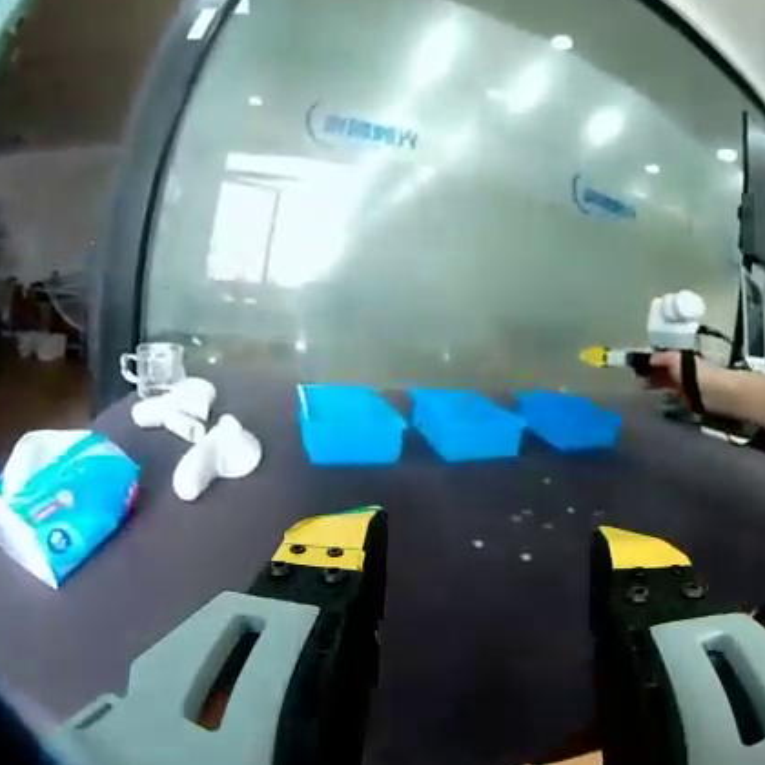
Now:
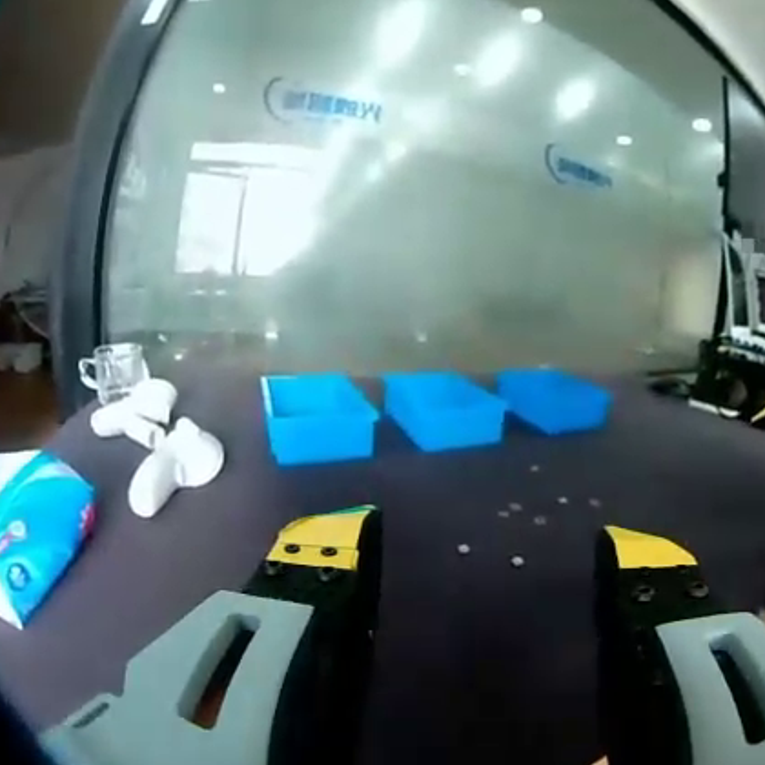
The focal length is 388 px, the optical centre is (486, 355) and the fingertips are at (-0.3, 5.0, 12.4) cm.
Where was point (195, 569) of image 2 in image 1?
[230, 552]
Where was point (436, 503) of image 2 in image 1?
[454, 508]
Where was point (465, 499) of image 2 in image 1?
[480, 506]
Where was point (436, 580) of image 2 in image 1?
[446, 581]
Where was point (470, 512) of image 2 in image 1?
[484, 517]
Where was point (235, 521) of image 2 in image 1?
[269, 512]
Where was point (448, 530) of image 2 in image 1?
[464, 531]
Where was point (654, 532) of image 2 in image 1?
[649, 533]
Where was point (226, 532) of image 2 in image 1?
[260, 521]
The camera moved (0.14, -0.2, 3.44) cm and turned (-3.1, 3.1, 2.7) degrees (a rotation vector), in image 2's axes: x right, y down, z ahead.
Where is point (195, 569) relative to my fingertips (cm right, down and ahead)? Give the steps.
Same point in image 1: (230, 552)
Lens distortion: too large to triangulate
Estimated depth ≈ 17.6 cm
Right of the camera ≈ -19.7 cm
Down from the camera ≈ 14.5 cm
Offset = (right, down, depth) - fingertips = (-19.7, 14.5, 17.6) - (-0.3, 5.0, 12.4) = (-19.4, 9.5, 5.2) cm
If I closed now, would that point be between the fingertips? no
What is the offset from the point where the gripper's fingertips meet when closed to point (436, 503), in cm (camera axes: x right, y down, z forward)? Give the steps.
Same point in image 1: (454, 508)
Lens distortion: small
Without the rotation = (454, 508) rotated by (3.1, -3.1, -2.7) degrees = (440, 487)
Shift in y = 487 - 503 = -16 px
Pixels from centre = 487 - 355 = 132 px
Depth = (focal length · move down - pixels from centre · move ahead) / shift = (388 · (-0.2) - 132 · 3.44) / (-16) = (-77.6 - 454.08) / (-16) = -531.68 / (-16) = 33.2 cm
Right of the camera ≈ -4.5 cm
Down from the camera ≈ 13.5 cm
Offset = (right, down, depth) - fingertips = (-4.5, 13.5, 33.2) - (-0.3, 5.0, 12.4) = (-4.2, 8.5, 20.8) cm
If I closed now, would that point be between the fingertips? no
